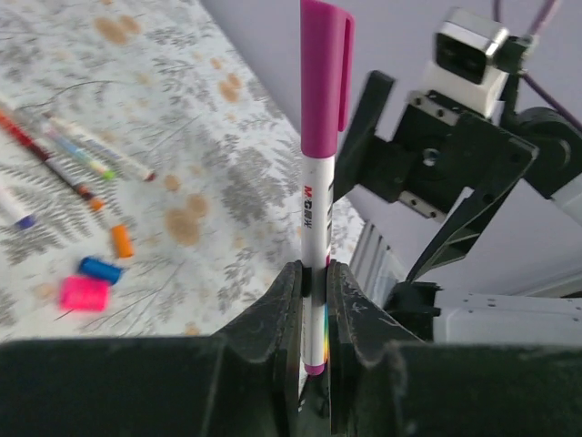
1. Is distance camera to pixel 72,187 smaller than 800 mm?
yes
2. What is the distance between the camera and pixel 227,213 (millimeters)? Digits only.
509
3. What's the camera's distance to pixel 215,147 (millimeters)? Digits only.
550
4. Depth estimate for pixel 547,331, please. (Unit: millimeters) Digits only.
404
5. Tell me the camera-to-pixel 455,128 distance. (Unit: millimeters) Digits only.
283
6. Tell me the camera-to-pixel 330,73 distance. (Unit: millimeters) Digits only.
103
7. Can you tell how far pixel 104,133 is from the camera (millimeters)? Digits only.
426
